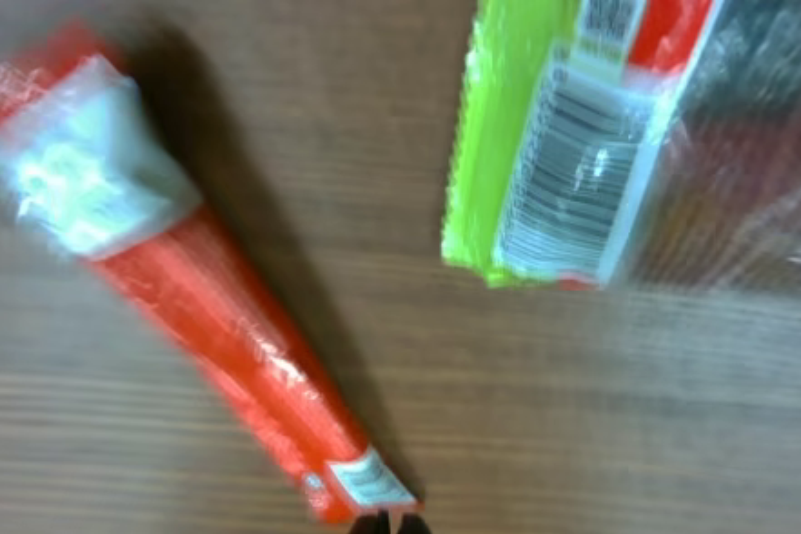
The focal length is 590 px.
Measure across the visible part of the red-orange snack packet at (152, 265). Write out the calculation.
True size ≈ 14.2 cm
Endpoints: (14, 60), (322, 518)
Apparent size = √((322 - 14)² + (518 - 60)²) = 552 px
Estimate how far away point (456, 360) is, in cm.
14.4
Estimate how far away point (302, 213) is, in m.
0.121
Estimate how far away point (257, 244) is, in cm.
12.7
